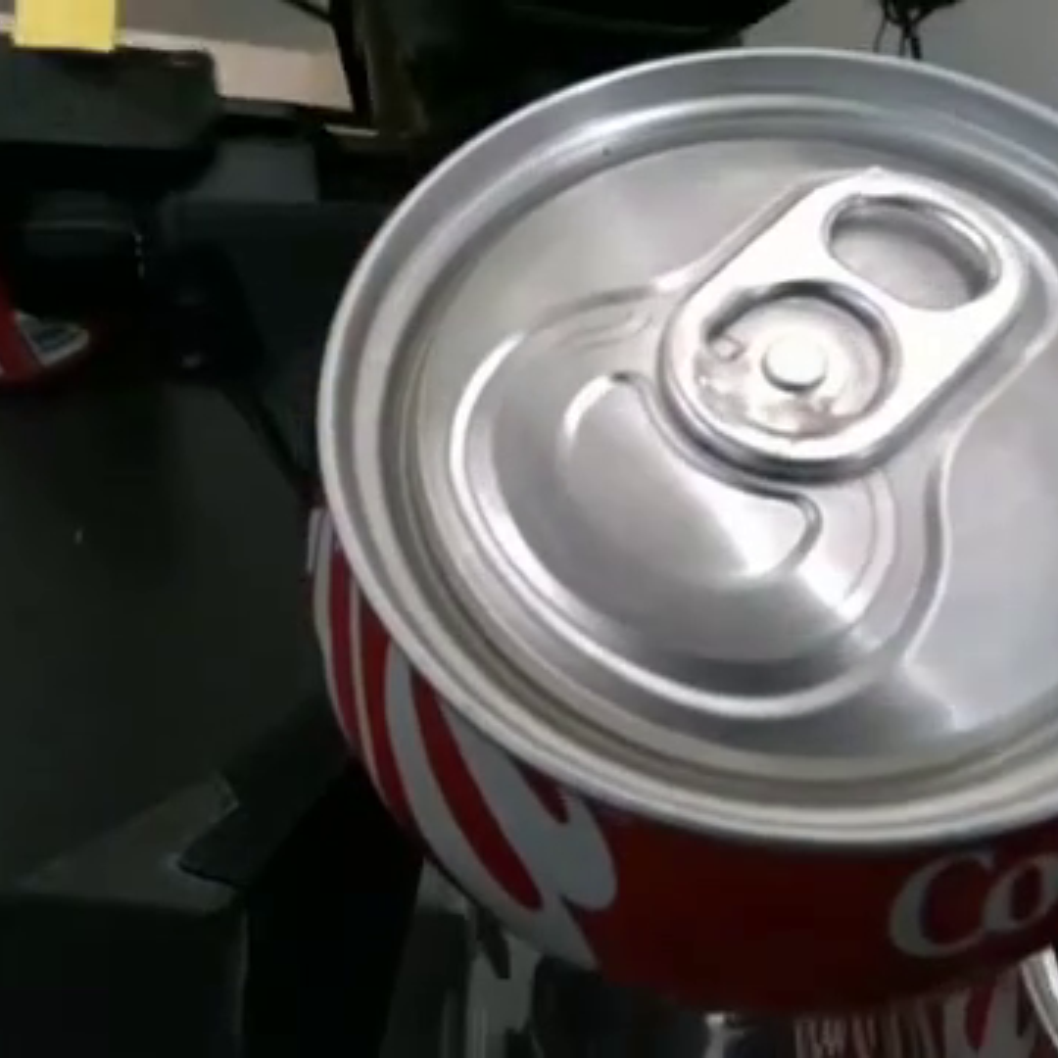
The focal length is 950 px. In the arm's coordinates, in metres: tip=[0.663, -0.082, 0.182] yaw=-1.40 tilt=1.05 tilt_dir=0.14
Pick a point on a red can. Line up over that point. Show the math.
Red can: at (818, 559)
Spot straight below the gripper: (685, 693)
Offset right in the image: about 0.001 m
Offset up in the image: about -0.017 m (measured in the arm's xy plane; from this camera angle, the point appears above the landing spot)
Image right, in the arm's axes = (cos(yaw), sin(yaw)) = (cos(-1.40), sin(-1.40)) = (0.170, -0.985)
Image up, in the arm's axes = (-sin(yaw), cos(yaw)) = (0.985, 0.170)
Move = offset right * image right + offset up * image up = 0.001 * (0.170, -0.985) + (-0.017) * (0.985, 0.170) = (-0.017, -0.004) m
New position = tip + move = (0.663, -0.082) + (-0.017, -0.004) = (0.646, -0.086) m
Length of the move = sqrt((-0.017)^2 + (-0.004)^2) = 0.017 m
Lined up before moving (within 0.02 m)? 0.017 < 0.02, so yes
